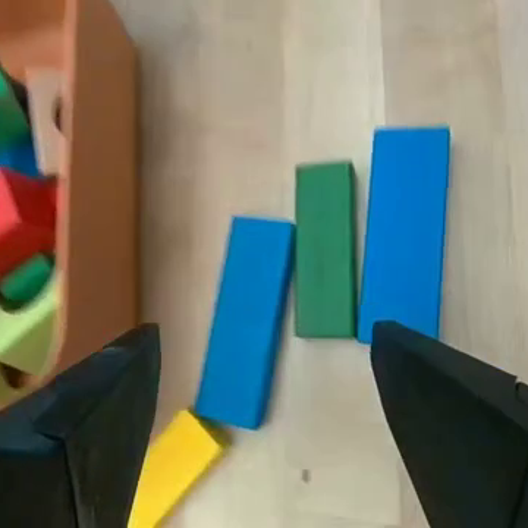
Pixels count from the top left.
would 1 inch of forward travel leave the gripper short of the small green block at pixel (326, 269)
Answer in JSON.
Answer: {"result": true}
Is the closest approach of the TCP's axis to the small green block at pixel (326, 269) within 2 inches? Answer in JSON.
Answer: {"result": true}
